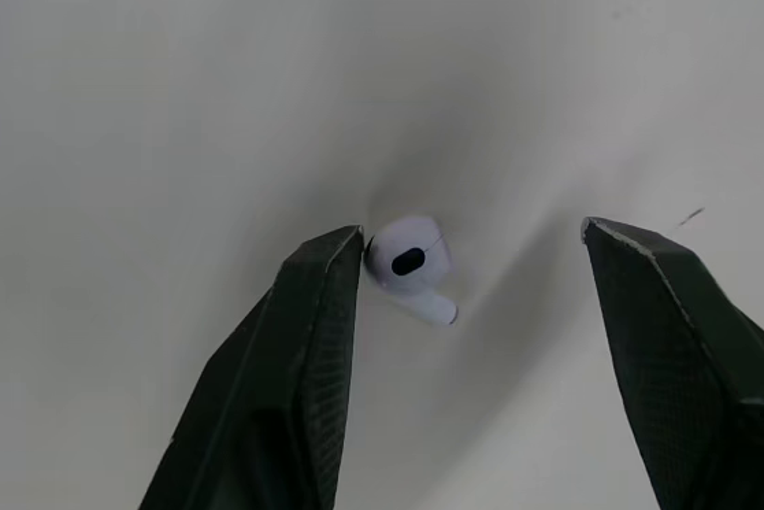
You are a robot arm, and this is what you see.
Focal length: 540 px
the white earbud width, estimated	15 mm
range to the white earbud	104 mm
